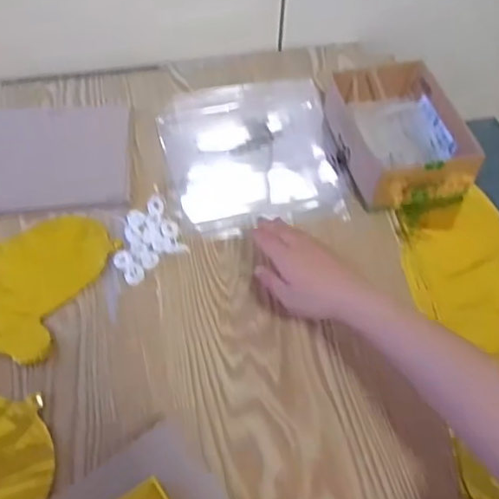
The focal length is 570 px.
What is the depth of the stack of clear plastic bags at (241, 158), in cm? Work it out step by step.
Edge pixels: (166, 175), (334, 149)
Physical span: about 21.3 cm
Span in the image = sqrt((334 - 166)^2 + (175 - 149)^2) = 170 px
Depth = focal length * physical span / span in the image = 570 * 21.3 / 170 = 71.4 cm
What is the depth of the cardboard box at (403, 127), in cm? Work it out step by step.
Edge pixels: (378, 66), (445, 197)
Physical span: about 18.0 cm
Span in the image = sqrt((445 - 378)^2 + (197 - 66)^2) = 147 px
Depth = focal length * physical span / span in the image = 570 * 18.0 / 147 = 69.8 cm
